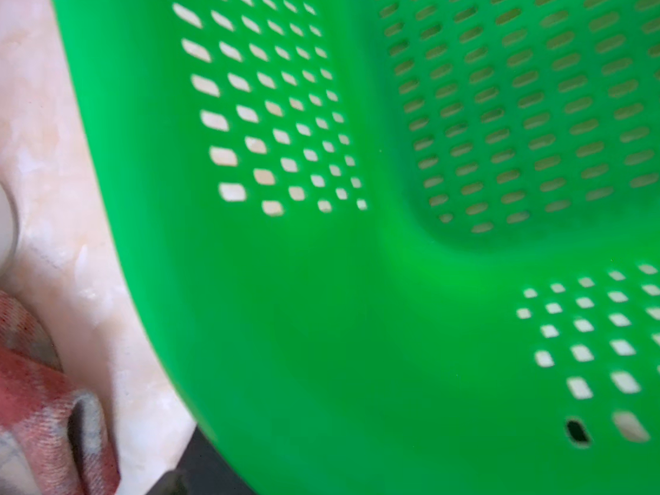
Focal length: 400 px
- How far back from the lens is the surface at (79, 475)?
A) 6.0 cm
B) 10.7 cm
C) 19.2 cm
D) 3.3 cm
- C)
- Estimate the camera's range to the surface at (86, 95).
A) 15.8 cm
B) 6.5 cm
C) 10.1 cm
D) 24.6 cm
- B)
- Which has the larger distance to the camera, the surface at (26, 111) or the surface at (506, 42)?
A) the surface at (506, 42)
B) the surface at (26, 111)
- B)
